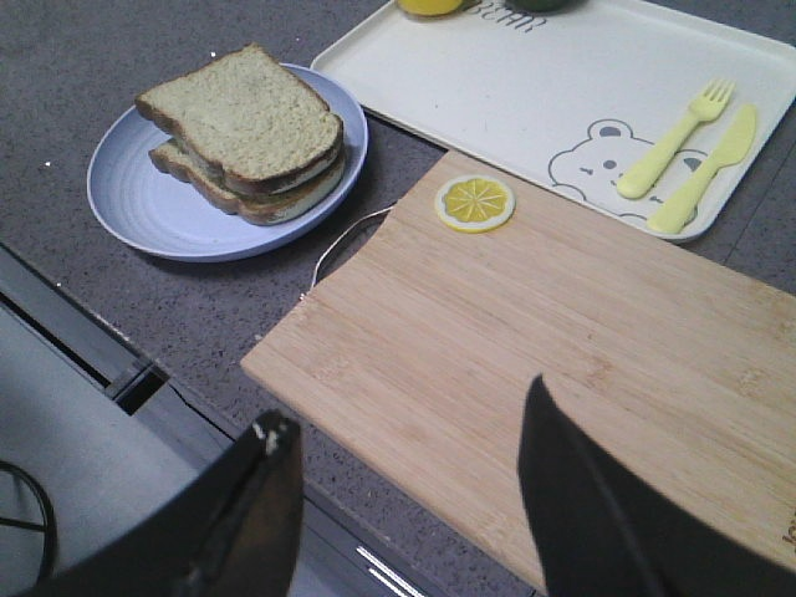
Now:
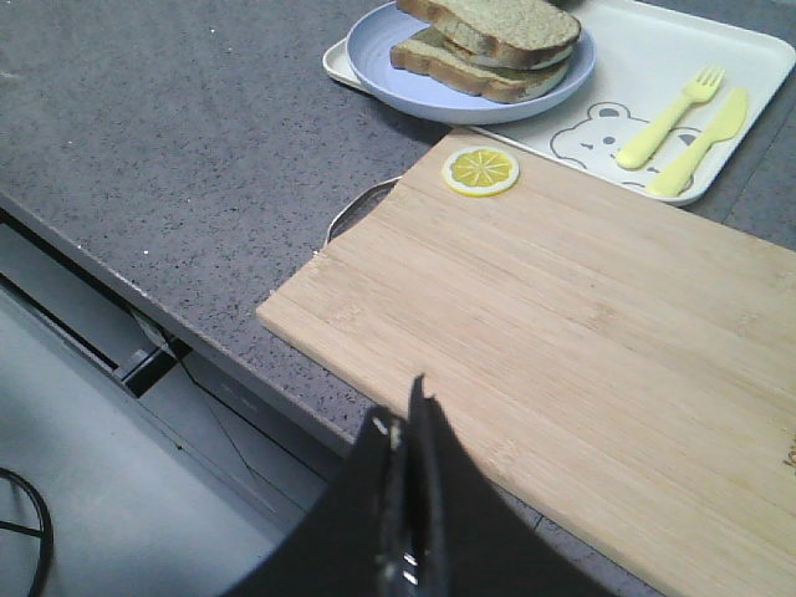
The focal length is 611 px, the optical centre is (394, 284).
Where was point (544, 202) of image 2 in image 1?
[540, 238]
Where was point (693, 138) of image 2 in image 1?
[698, 163]
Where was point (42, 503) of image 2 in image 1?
[45, 497]
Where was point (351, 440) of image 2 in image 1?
[339, 505]
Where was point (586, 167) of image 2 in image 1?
[585, 196]
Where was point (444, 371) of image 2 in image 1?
[435, 433]
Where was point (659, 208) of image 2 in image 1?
[660, 247]
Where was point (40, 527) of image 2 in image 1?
[44, 522]
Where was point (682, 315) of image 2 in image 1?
[682, 371]
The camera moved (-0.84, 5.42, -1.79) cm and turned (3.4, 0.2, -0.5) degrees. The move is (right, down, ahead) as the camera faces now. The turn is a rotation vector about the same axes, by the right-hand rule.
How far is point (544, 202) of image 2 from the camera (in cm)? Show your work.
In image 1: (540, 238)
Lens distortion: small
Without the rotation = (540, 238) rotated by (-3.4, -0.2, 0.5) degrees = (538, 276)
Parallax in y = 276 - 202 = 74 px
Pixels from centre = 276 - 284 = -8 px
Depth = (focal length * move down - pixels from centre * move ahead) / parallax = (611 * 5.42 - (-8) * (-1.79)) / 74 = (3311.62 - 14.32) / 74 = 3297.3 / 74 = 44.6 cm
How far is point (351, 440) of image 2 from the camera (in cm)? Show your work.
In image 1: (339, 505)
Lens distortion: small
Without the rotation = (339, 505) rotated by (-3.4, -0.2, 0.5) degrees = (333, 547)
Parallax in y = 547 - 440 = 107 px
Pixels from centre = 547 - 284 = 263 px
Depth = (focal length * move down - pixels from centre * move ahead) / parallax = (611 * 5.42 - 263 * (-1.79)) / 107 = (3311.62 - (-470.77)) / 107 = 3782.39 / 107 = 35.3 cm
